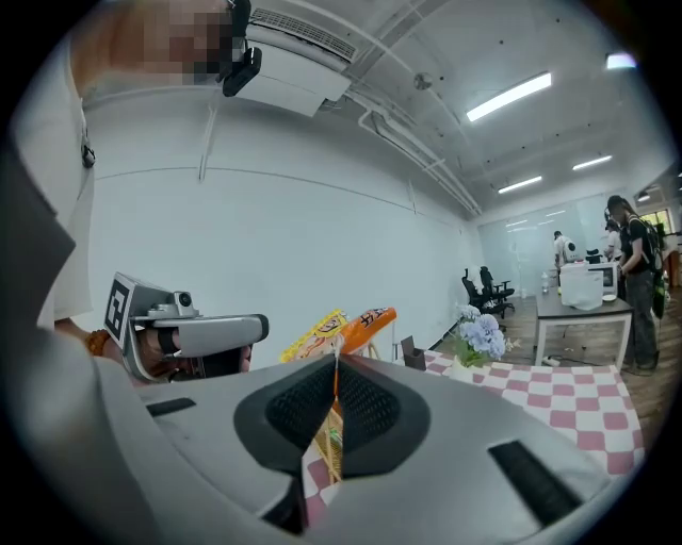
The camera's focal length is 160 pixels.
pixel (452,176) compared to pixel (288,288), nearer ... pixel (288,288)
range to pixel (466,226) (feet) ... 12.1
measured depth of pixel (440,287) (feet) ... 7.5
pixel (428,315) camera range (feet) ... 6.5
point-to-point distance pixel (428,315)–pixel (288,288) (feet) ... 6.2
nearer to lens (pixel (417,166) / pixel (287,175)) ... pixel (287,175)
